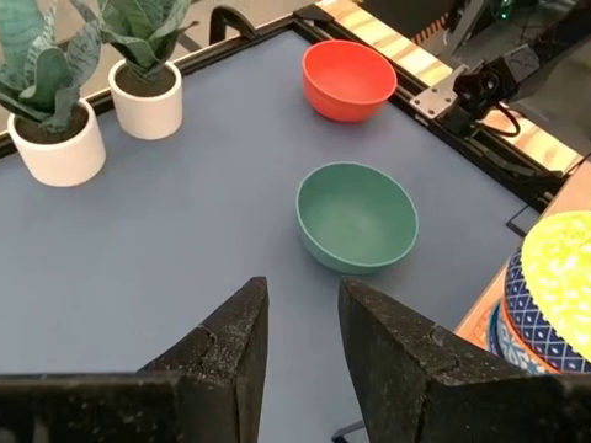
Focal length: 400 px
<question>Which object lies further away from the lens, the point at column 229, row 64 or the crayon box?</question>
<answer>Not in the image.</answer>
